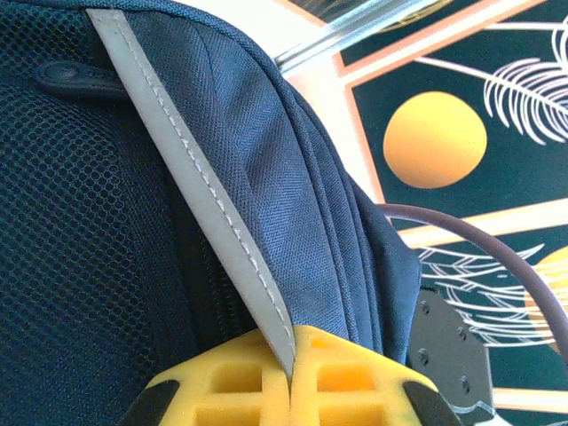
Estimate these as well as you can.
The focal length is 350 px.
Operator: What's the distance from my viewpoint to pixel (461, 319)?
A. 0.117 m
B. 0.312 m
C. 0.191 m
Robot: C
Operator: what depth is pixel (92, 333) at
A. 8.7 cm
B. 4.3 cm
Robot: A
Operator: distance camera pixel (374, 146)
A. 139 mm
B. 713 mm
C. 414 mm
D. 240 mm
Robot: B
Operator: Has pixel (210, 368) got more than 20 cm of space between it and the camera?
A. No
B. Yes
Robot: A
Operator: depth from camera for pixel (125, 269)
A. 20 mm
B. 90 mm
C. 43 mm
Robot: B
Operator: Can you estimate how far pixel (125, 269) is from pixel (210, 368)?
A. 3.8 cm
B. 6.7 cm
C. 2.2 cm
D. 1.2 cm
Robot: A
